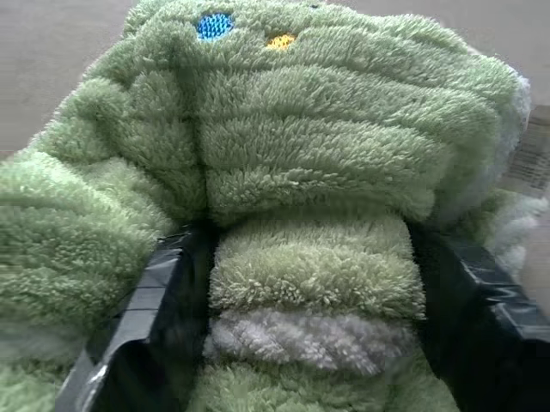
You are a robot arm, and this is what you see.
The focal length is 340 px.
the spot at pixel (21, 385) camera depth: 62 mm.
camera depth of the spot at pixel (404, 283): 71 mm.
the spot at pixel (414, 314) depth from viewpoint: 70 mm.
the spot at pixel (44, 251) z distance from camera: 66 mm.
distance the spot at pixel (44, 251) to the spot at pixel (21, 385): 25 mm.
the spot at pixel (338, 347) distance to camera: 65 mm.
